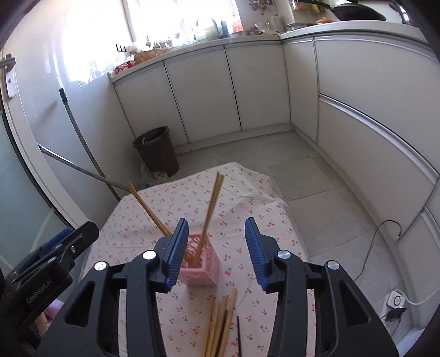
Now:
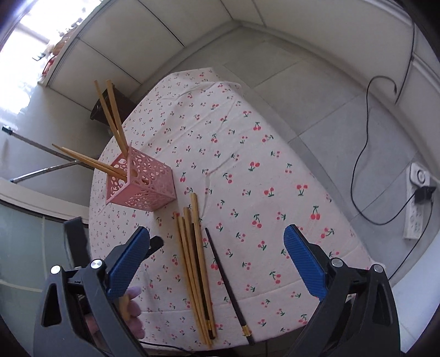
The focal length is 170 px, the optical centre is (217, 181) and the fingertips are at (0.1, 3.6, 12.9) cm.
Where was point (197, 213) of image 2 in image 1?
[233, 304]
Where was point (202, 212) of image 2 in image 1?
[237, 304]
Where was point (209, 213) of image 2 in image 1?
[243, 306]
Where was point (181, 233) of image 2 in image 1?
[213, 313]
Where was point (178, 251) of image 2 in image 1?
[203, 324]
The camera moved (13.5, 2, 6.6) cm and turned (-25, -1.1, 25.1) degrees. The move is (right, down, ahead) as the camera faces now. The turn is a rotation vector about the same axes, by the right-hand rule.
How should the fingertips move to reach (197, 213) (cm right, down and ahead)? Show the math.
Same point in image 1: (233, 304)
Lens distortion: too large to triangulate
Depth ≈ 25.6 cm
Right of the camera ≈ -3.0 cm
Down from the camera ≈ 5.0 cm
Offset = (right, down, depth) - fingertips = (-3.0, 5.0, 25.6) - (0.1, 3.6, 12.9) = (-3.1, 1.4, 12.7) cm
Is that point where the fingertips would close? no
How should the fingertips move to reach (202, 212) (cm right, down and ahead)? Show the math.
Same point in image 1: (237, 304)
Lens distortion: too large to triangulate
Depth ≈ 25.5 cm
Right of the camera ≈ -2.3 cm
Down from the camera ≈ 4.8 cm
Offset = (right, down, depth) - fingertips = (-2.3, 4.8, 25.5) - (0.1, 3.6, 12.9) = (-2.4, 1.2, 12.6) cm
Is that point where the fingertips would close? no
